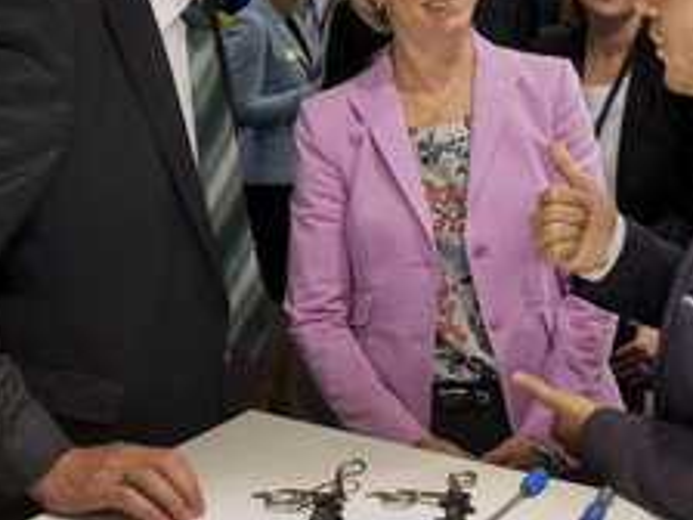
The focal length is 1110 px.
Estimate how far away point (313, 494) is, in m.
1.33
